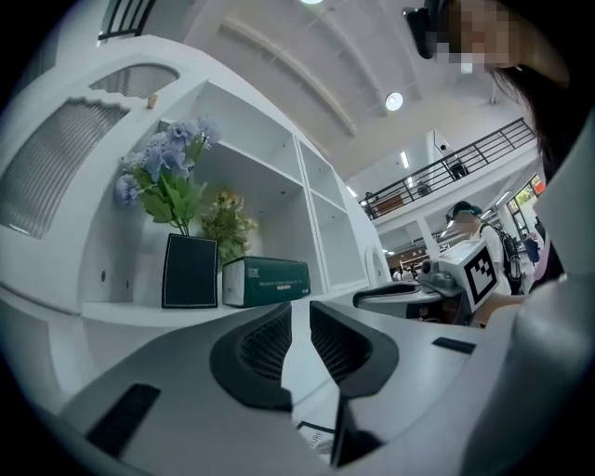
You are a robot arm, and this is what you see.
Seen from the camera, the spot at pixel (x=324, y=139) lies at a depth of 4.68 m.
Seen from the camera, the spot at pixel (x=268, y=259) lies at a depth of 0.24 m.
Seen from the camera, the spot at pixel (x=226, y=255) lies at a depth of 0.35 m.
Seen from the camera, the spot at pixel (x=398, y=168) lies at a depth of 4.46 m.
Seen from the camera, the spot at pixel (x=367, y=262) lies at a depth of 1.25 m.
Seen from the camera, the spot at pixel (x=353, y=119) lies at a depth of 3.94 m.
